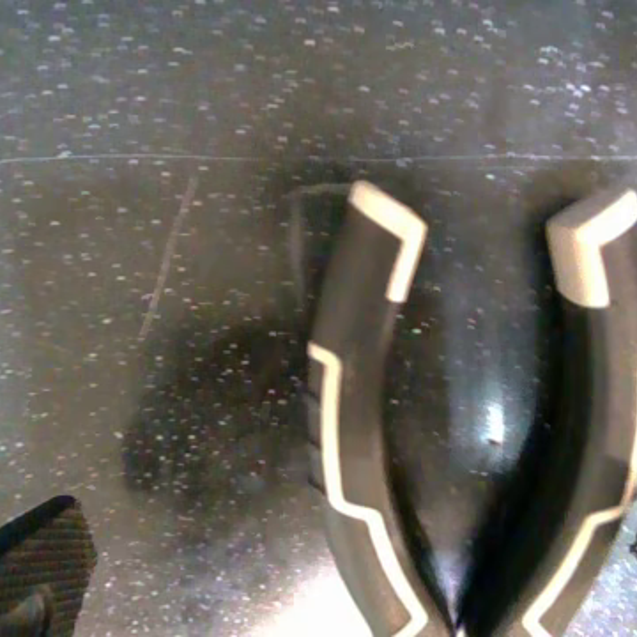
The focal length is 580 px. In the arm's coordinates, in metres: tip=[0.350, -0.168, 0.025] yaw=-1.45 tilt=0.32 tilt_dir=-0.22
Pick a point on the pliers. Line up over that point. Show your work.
Pliers: pixel (349, 425)
Going straight down, the gripper lands at: (354, 532)
Offset right in the image ≈ -0.001 m
Offset up in the image ≈ 0.020 m
Image right, in the arm's axes = (cos(yaw), sin(yaw)) = (cos(-1.45), sin(-1.45)) = (0.121, -0.993)
Image up, in the arm's axes = (-sin(yaw), cos(yaw)) = (0.993, 0.121)
Move = offset right × image right + offset up × image up = -0.001 × (0.121, -0.993) + 0.020 × (0.993, 0.121) = (0.020, 0.003) m
New position = tip + move = (0.350, -0.168) + (0.020, 0.003) = (0.370, -0.165) m
Length of the move = √(0.020² + 0.003²) = 0.02022 m
Lined up before moving (within 0.02 m)? 0.02022 ≥ 0.02, so no
